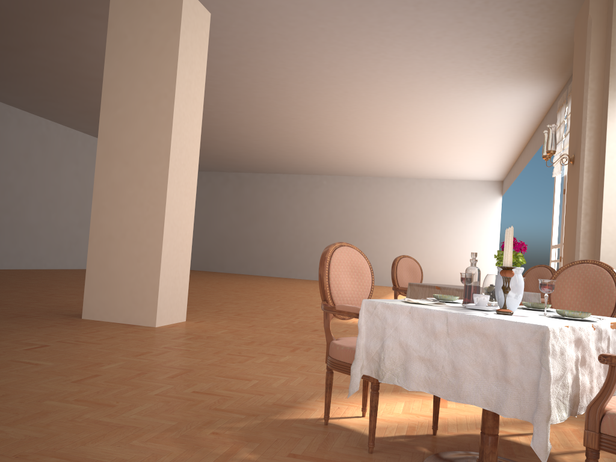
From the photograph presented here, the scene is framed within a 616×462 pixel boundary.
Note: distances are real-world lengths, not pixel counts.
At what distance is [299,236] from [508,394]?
18.7m

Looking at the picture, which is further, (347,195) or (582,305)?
(347,195)

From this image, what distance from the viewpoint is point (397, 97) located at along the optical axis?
33.4ft

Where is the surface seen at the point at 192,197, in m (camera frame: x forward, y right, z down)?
(6.13, -1.32, -0.46)

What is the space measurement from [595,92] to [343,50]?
4.17 meters

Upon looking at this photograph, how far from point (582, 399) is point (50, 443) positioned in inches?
80.1

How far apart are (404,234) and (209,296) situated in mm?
11090

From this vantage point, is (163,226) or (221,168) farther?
(221,168)

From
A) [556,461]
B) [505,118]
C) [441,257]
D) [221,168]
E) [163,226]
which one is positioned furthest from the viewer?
[221,168]

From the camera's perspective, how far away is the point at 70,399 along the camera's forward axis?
2795 mm

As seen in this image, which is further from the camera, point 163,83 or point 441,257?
point 441,257

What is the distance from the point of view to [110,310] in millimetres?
5659

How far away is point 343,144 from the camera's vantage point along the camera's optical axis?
14.7 metres

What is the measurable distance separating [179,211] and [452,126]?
795 cm

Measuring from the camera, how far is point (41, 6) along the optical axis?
288 inches

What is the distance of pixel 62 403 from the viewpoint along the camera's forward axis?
2.71 metres

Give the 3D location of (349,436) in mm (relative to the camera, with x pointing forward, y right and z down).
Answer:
(2535, 196, 946)

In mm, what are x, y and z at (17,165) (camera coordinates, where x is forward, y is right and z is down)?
(13343, -7275, -1810)

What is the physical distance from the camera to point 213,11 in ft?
23.2

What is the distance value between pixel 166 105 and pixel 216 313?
113 inches

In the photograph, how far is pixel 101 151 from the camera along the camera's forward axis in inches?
228

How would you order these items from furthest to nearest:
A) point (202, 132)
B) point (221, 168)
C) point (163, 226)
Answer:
point (221, 168) > point (202, 132) > point (163, 226)

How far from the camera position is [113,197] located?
5.73 meters
